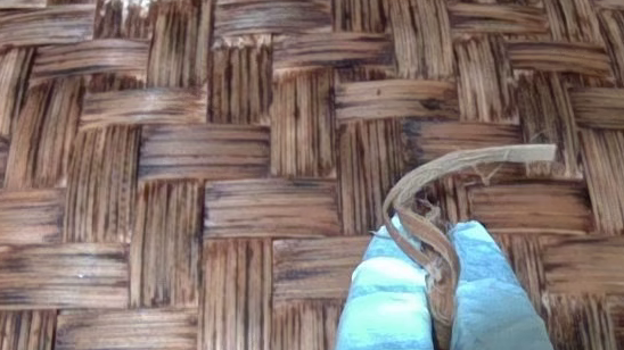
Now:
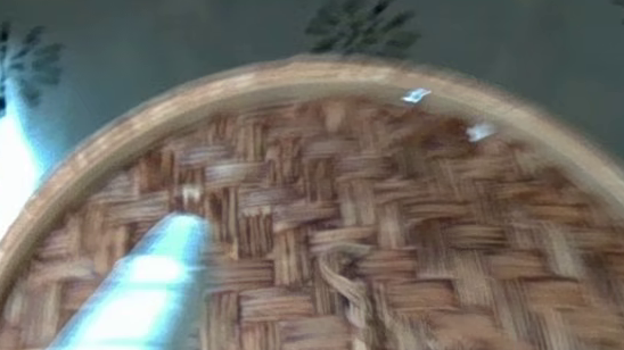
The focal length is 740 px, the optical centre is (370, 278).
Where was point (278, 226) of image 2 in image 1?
[282, 68]
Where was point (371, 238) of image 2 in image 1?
[446, 99]
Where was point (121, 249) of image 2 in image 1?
[6, 93]
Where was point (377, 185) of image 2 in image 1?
[458, 8]
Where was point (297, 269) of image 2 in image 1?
[311, 148]
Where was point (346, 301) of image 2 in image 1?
[389, 214]
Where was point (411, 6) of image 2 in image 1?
out of view
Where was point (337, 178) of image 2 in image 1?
out of view
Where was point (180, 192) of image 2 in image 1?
out of view
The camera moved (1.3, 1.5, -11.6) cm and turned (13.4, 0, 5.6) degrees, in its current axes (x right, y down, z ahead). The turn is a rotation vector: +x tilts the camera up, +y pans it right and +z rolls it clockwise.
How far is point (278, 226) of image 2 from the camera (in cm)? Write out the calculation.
In image 1: (282, 68)
Lens distortion: small
Corrected for the turn = (282, 68) rotated by (-13.4, 0, -5.6) degrees = (274, 255)
Parallax in y = 255 − 226 = 29 px
Pixels from centre = 255 − 278 = -23 px
Depth = (focal length × move down − pixels from centre × move ahead) / parallax = (740 × 1.5 − (-23) × (-11.6)) / 29 = (1110 − 266.8) / 29 = 843.2 / 29 = 29.1 cm
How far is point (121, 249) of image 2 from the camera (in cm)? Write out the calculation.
In image 1: (6, 93)
Lens distortion: small
Corrected for the turn = (6, 93) rotated by (-13.4, 0, -5.6) degrees = (7, 305)
Parallax in x = 7 − 121 = -114 px
Pixels from centre = 7 − 370 = -363 px
Depth = (focal length × move right − pixels from centre × move ahead) / parallax = (740 × 1.3 − (-363) × (-11.6)) / (-114) = (962 − 4210.8) / (-114) = -3248.8 / (-114) = 28.5 cm
